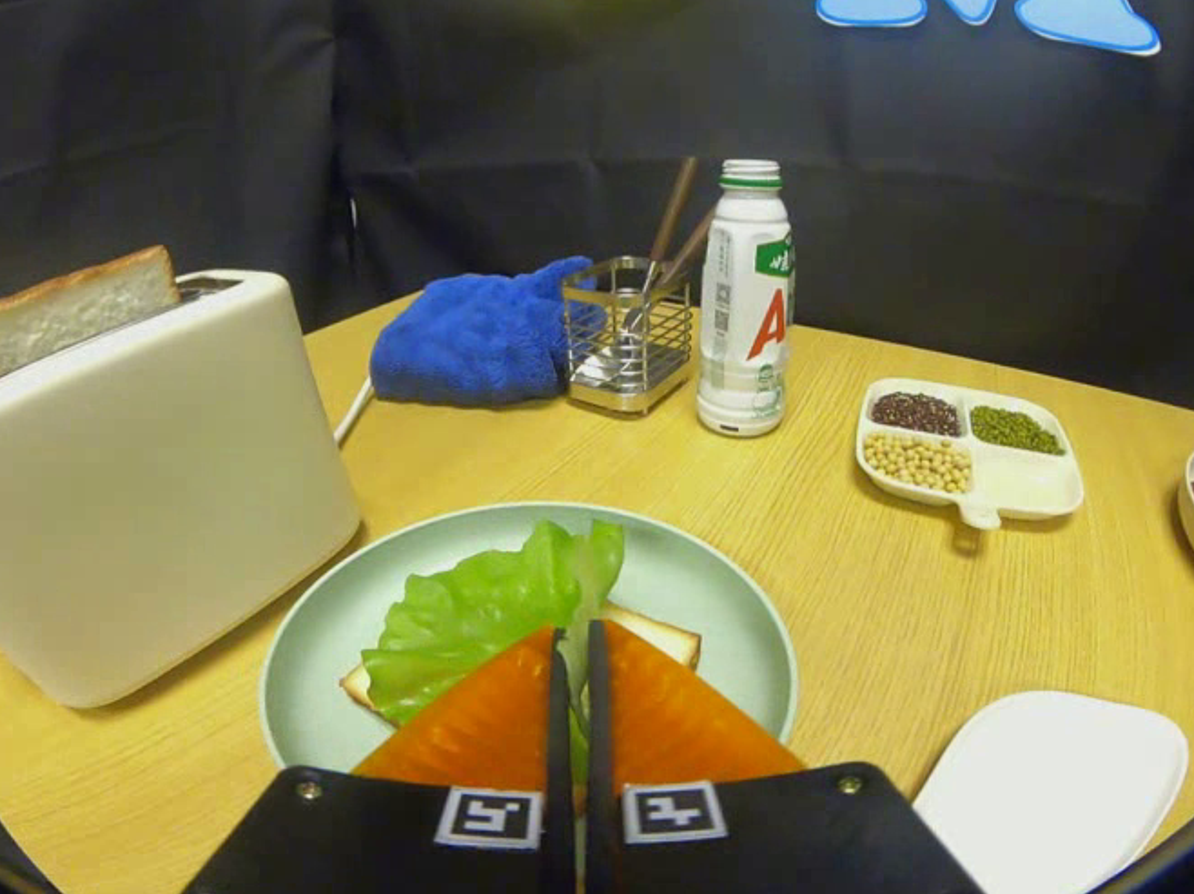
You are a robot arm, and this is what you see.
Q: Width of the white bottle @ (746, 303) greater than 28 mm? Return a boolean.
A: True
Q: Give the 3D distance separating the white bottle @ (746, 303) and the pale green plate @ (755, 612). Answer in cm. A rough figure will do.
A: Roughly 22 cm
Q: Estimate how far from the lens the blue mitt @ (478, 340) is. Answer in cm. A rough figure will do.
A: Roughly 45 cm
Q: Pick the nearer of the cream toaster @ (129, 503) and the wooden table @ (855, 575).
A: The cream toaster
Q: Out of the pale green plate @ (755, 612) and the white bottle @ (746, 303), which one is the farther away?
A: The white bottle
